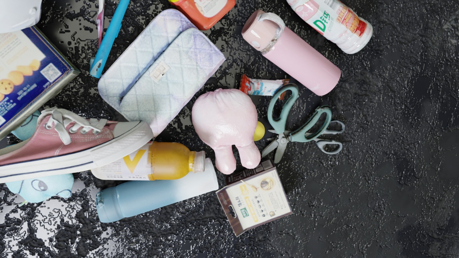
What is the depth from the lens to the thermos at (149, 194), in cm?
60.6
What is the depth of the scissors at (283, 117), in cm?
66.2
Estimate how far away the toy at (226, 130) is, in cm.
60.7
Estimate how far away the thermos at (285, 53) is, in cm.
60.0
